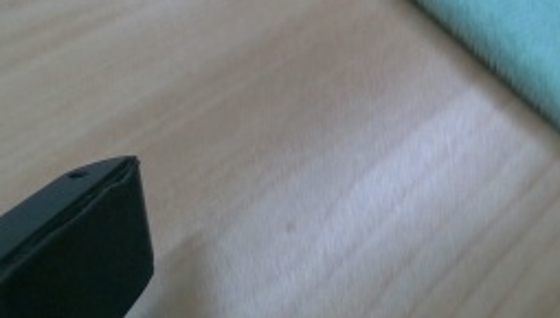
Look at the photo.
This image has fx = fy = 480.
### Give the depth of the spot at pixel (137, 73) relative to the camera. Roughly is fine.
About 5in from the camera.

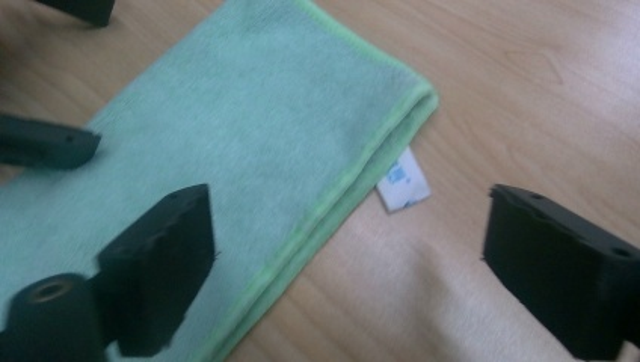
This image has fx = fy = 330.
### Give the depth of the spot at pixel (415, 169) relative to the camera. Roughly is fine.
About 6in from the camera.

